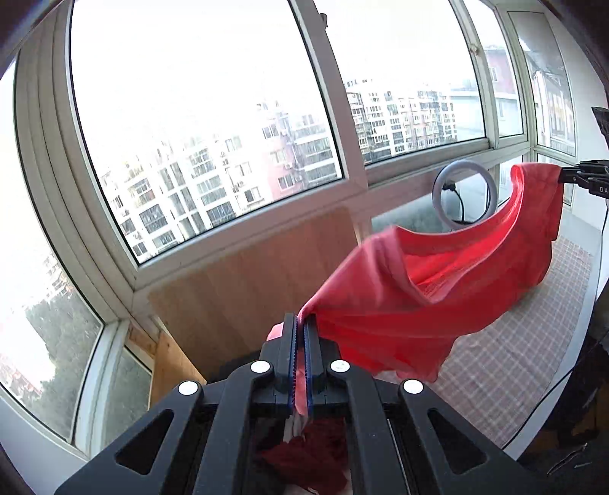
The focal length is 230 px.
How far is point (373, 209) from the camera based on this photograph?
62.7 cm

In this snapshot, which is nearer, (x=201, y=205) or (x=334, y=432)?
(x=334, y=432)

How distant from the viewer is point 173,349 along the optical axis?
0.584 meters

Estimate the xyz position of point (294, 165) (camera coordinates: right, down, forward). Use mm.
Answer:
(-17, -228, 569)

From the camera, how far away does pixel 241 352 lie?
625 mm

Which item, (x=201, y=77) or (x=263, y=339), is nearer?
(x=201, y=77)

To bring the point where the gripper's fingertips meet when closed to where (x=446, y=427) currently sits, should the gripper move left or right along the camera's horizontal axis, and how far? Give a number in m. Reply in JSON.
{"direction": "right", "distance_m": 0.042}

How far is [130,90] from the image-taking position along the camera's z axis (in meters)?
0.354

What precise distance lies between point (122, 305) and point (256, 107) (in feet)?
2.077

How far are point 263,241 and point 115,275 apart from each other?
42.7 cm

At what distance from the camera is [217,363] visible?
2.038 feet

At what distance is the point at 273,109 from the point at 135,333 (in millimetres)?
703

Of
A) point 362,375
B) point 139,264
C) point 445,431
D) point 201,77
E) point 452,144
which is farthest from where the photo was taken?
point 452,144

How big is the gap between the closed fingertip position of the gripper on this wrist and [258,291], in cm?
46.9

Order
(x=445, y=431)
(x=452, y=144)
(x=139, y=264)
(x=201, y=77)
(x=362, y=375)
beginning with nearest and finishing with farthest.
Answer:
(x=445, y=431) → (x=362, y=375) → (x=201, y=77) → (x=139, y=264) → (x=452, y=144)

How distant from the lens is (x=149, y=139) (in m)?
0.433

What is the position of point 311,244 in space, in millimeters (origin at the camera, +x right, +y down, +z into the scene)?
(25, -26, 579)

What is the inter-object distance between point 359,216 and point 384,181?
133 mm

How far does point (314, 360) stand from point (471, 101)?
1141 mm

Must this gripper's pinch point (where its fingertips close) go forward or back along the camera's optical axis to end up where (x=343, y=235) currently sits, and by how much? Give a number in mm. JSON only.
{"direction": "forward", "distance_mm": 460}

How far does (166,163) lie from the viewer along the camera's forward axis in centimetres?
47.4

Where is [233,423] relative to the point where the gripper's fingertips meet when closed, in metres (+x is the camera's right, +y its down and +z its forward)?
(-0.018, 0.010, -0.082)

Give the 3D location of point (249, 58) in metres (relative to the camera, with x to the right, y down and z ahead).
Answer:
(-0.127, -0.480, 0.417)

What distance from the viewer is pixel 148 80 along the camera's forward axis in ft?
1.181

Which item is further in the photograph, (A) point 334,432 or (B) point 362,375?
(A) point 334,432

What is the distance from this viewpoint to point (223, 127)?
48.2 cm

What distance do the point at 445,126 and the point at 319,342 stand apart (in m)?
0.936
